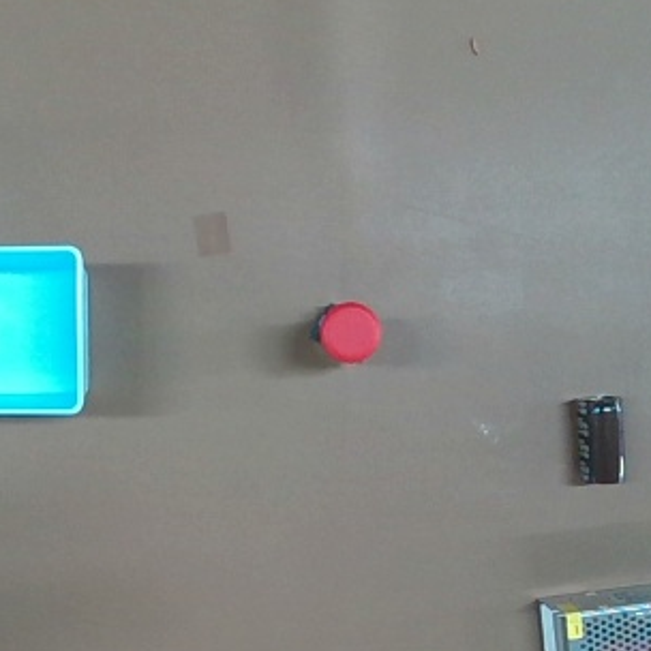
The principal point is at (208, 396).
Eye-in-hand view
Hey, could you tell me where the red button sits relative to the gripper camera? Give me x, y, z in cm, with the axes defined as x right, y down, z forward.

9.0, -4.3, 52.7

